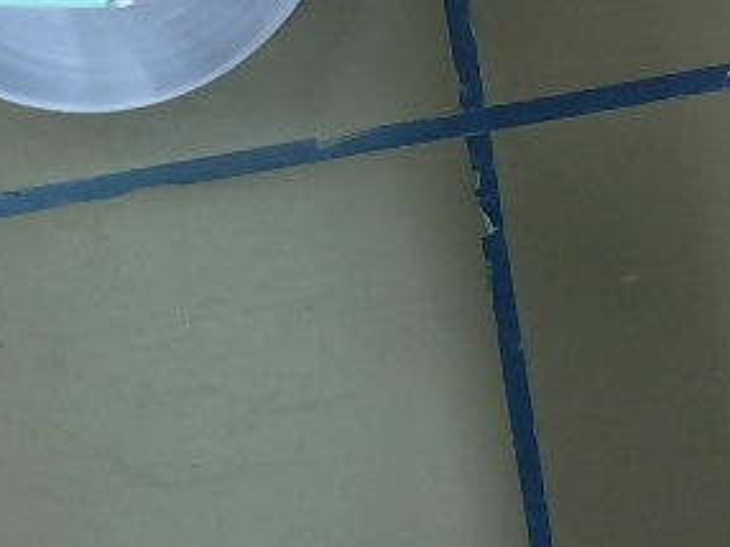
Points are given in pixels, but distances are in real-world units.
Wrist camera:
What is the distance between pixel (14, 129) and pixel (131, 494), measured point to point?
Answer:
162 millimeters
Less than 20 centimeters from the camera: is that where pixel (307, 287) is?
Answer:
no
